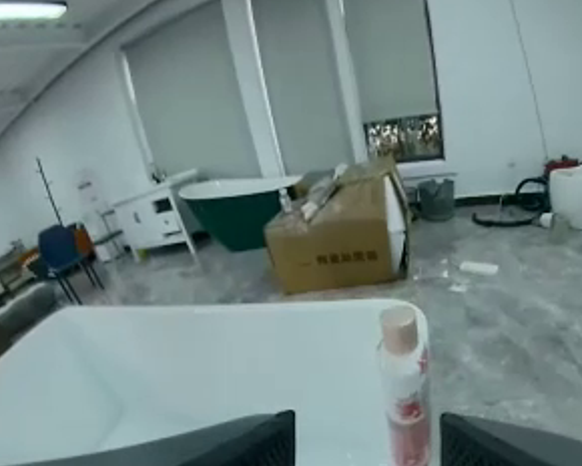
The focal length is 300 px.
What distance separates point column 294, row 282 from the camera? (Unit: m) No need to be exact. Around 1.9 m
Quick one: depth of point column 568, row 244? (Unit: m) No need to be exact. Around 1.5 m
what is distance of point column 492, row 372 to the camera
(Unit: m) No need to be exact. Around 0.9 m
